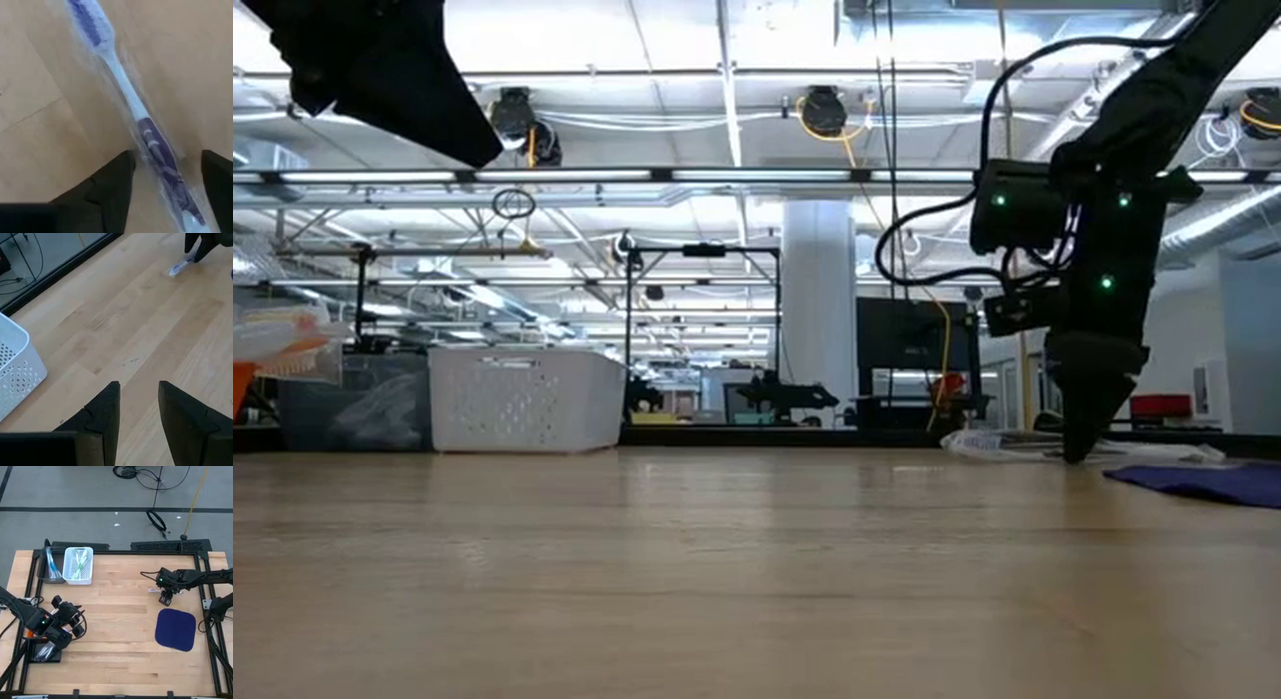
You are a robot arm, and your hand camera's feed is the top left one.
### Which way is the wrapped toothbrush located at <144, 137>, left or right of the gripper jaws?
Left

